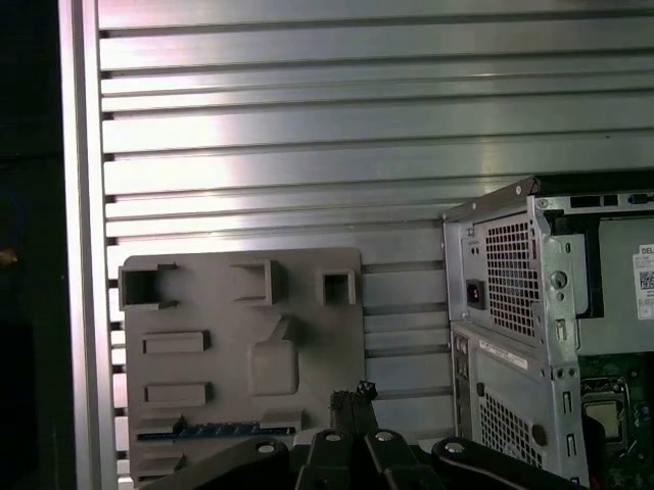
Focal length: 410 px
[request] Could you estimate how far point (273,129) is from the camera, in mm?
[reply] 385 mm
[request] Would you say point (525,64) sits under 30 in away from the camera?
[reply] Yes
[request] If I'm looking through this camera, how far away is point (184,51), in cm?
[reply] 38.5 cm
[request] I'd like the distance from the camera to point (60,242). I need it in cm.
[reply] 119.1 cm
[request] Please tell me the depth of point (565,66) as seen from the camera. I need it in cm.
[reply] 39.3 cm
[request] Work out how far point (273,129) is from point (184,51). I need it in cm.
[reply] 11.4 cm
